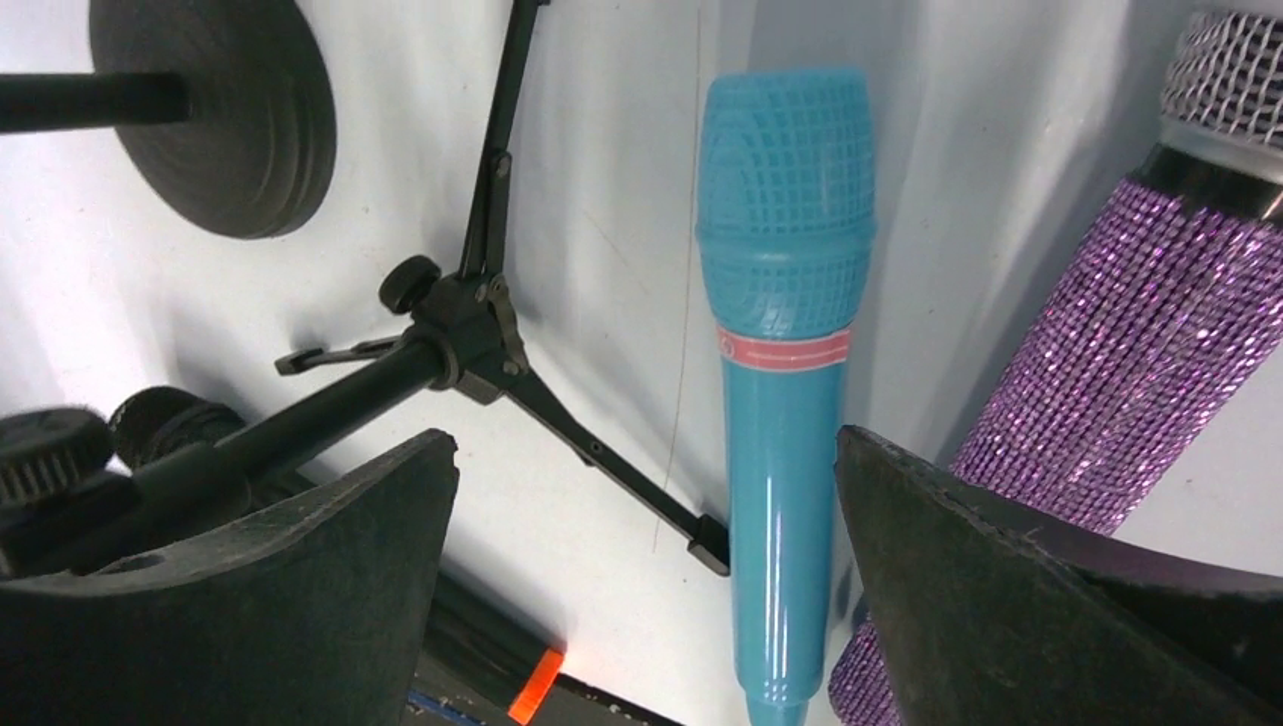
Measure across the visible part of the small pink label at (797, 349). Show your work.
True size ≈ 3.3 cm
Endpoints: (720, 349), (848, 349)
Apparent size = 848 − 720 = 128 px
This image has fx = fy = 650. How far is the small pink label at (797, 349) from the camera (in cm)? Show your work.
Depth = focal length × true size ÷ apparent size = 650 × 3.3 ÷ 128 = 16.8 cm
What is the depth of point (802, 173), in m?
0.143
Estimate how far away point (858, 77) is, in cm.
14.5
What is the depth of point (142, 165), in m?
0.263
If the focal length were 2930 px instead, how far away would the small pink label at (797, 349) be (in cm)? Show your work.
Depth = focal length × true size ÷ apparent size = 2930 × 3.3 ÷ 128 = 75.5 cm
